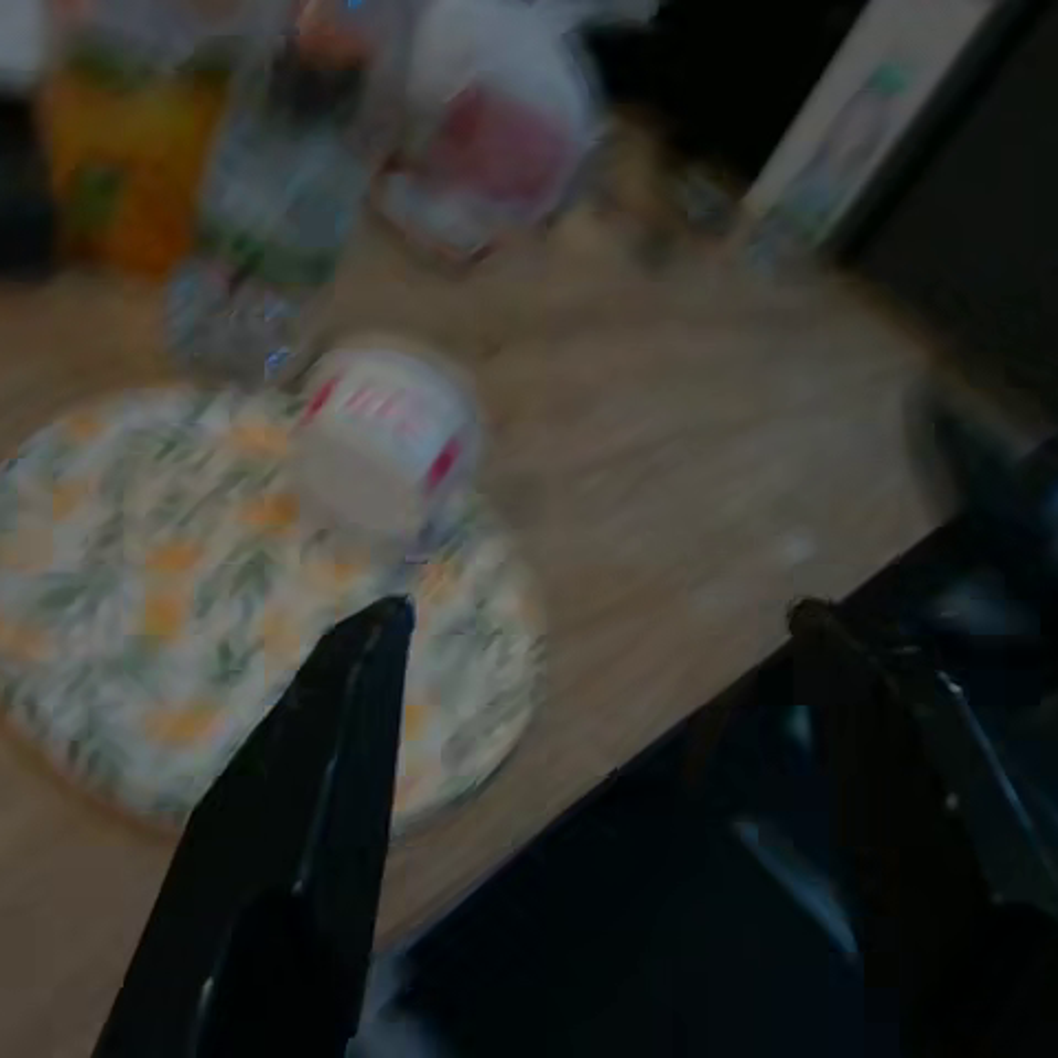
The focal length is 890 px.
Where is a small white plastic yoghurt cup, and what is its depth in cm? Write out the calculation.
Location: (375, 433)
Edge pixels: (298, 416), (472, 474)
Span in the image = √((472 - 298)² + (474 - 416)²) = 183 px
Actual span ≈ 6.1 cm
Depth = focal length × actual span / span in the image = 890 × 6.1 / 183 = 29.7 cm
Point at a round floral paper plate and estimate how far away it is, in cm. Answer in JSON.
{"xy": [106, 598], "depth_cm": 24.9}
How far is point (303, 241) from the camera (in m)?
0.306
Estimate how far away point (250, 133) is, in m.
0.292
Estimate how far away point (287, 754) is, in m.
0.077
